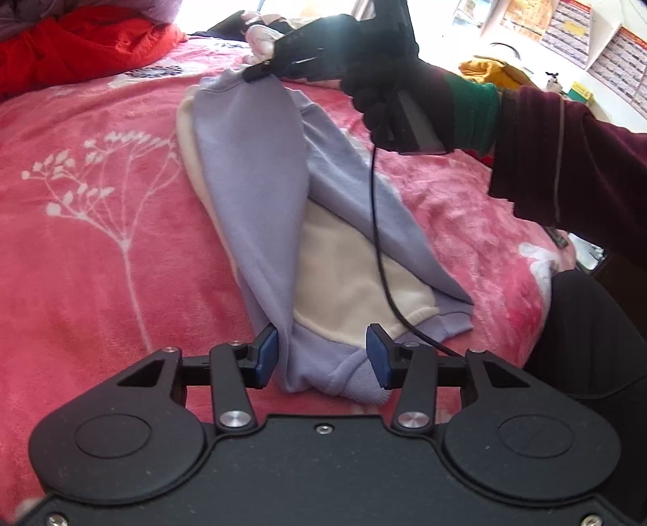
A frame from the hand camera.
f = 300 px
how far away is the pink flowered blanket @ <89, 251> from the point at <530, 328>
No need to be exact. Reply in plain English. 0.42 m or so.
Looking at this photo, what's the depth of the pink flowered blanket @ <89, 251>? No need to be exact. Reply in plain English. Estimated at 0.16 m.
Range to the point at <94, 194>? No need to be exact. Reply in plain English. Somewhere near 0.19 m.
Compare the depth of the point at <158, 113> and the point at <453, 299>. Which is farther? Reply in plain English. The point at <158, 113> is farther.
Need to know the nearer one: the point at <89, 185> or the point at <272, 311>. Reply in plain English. The closer one is the point at <272, 311>.
